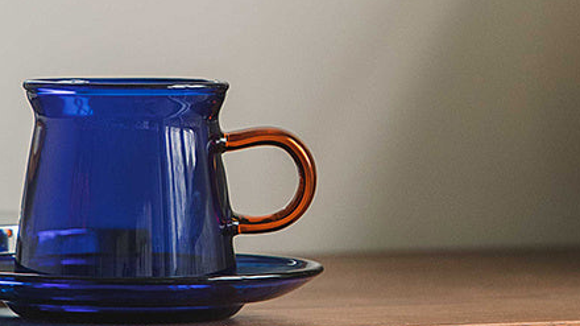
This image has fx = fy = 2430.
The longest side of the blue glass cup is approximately 110 millimeters.
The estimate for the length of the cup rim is 79 millimeters.
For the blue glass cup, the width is 76 millimeters.
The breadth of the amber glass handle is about 36 millimeters.
